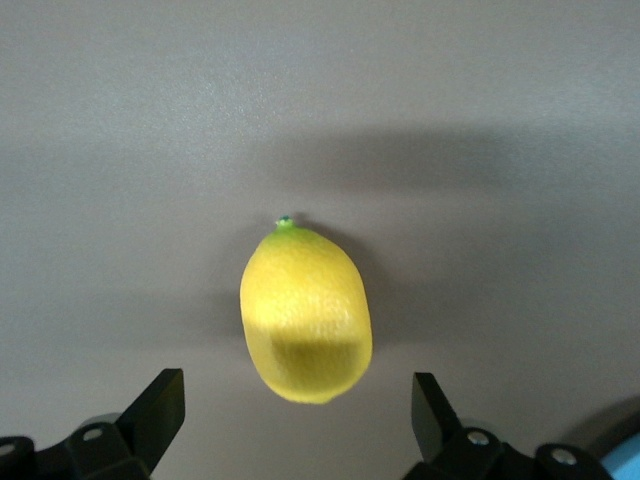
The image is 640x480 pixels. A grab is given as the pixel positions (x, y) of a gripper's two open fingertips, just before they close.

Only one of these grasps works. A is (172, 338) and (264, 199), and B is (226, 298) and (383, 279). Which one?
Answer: B

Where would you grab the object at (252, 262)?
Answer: [[228, 317], [387, 292]]

